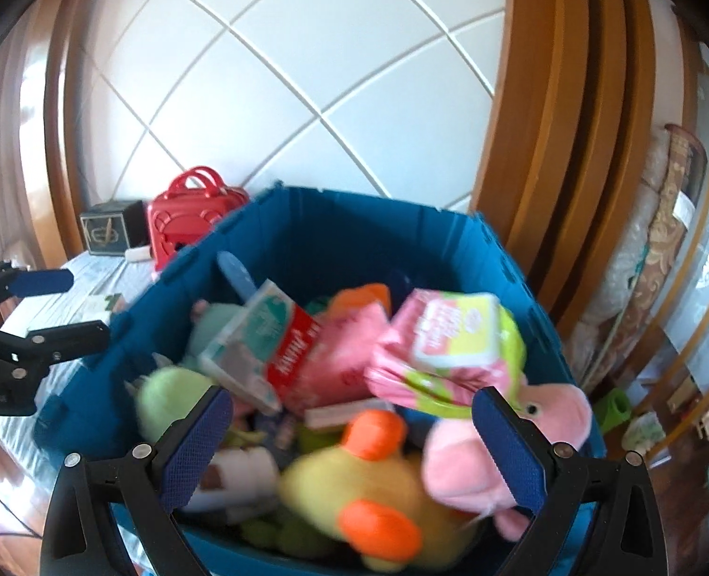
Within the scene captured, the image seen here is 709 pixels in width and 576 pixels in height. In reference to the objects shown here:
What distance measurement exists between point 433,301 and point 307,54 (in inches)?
28.38

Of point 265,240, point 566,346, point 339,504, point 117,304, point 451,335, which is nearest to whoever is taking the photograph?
point 339,504

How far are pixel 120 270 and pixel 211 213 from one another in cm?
43.5

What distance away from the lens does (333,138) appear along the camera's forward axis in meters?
0.695

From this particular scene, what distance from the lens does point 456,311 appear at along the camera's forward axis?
21.7cm

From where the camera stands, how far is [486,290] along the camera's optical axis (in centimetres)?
39.2

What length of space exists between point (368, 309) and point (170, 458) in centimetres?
24.1

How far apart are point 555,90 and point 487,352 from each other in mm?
674

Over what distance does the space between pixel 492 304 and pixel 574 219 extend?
2.054 feet

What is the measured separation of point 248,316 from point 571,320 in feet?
3.139

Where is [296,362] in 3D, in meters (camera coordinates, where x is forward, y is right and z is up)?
(0.240, -0.050, -0.064)

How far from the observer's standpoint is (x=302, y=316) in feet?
0.897

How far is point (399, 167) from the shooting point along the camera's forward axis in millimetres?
723

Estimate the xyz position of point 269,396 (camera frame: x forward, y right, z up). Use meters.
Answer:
(0.206, -0.065, -0.083)

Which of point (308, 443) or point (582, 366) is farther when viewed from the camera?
point (582, 366)

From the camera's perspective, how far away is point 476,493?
0.403ft

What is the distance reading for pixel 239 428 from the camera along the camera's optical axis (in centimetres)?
20.0

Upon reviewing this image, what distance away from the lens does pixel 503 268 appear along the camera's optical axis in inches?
13.96

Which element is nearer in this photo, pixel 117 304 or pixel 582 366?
pixel 117 304

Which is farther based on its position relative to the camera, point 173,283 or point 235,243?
point 235,243

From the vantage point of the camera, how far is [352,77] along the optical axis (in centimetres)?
59.8

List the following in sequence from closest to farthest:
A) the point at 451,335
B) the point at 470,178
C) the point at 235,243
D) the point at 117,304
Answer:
1. the point at 451,335
2. the point at 235,243
3. the point at 117,304
4. the point at 470,178

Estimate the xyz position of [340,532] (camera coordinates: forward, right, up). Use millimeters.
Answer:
(127, -8, -145)
